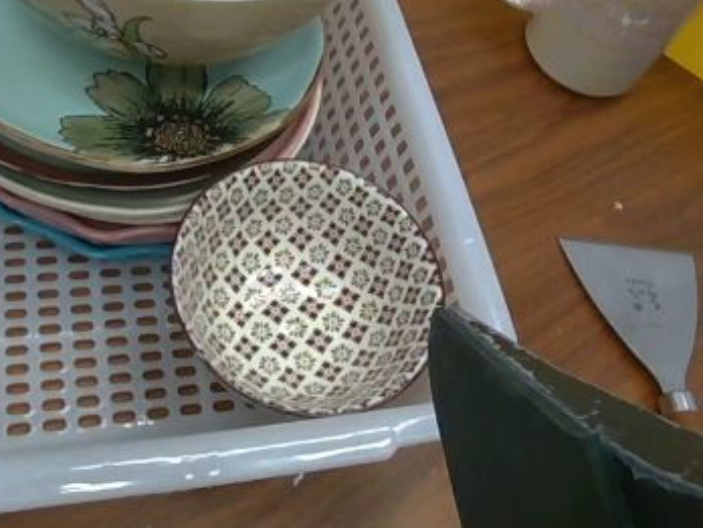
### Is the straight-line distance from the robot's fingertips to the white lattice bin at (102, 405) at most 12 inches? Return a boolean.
true

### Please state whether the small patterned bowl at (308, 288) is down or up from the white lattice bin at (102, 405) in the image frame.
up

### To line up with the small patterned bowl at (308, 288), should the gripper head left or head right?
right

